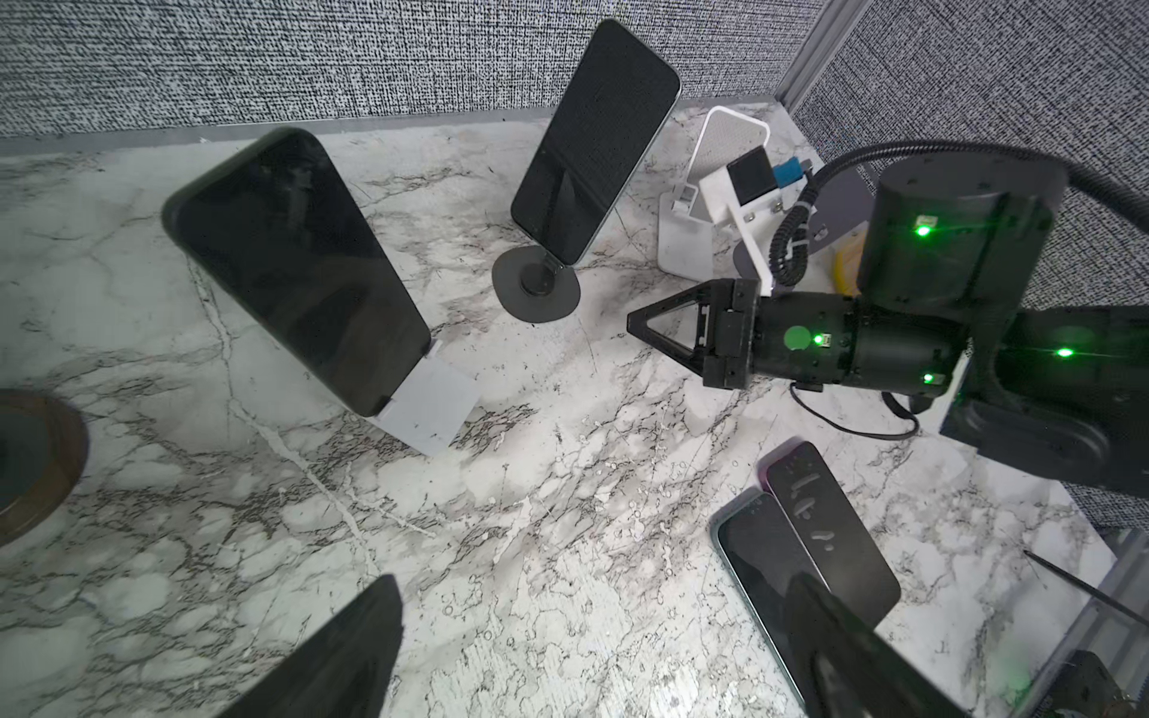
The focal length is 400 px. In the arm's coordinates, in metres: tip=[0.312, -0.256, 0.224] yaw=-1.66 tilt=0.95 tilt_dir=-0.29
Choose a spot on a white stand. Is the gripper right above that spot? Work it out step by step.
White stand: at (429, 404)
Spot straight below the gripper: (503, 589)
Offset right in the image: about -0.067 m
Offset up in the image: about 0.120 m
Image right, in the arm's axes = (cos(yaw), sin(yaw)) = (cos(-1.66), sin(-1.66)) = (-0.089, -0.996)
Image up, in the arm's axes = (-sin(yaw), cos(yaw)) = (0.996, -0.089)
Move = offset right * image right + offset up * image up = -0.067 * (-0.089, -0.996) + 0.120 * (0.996, -0.089) = (0.125, 0.056) m
New position = tip + move = (0.312, -0.256) + (0.125, 0.056) = (0.437, -0.200) m
Length of the move = sqrt(0.125^2 + 0.056^2) = 0.137 m
Lined up (within 0.02 m)? 0.137 >= 0.02, so no
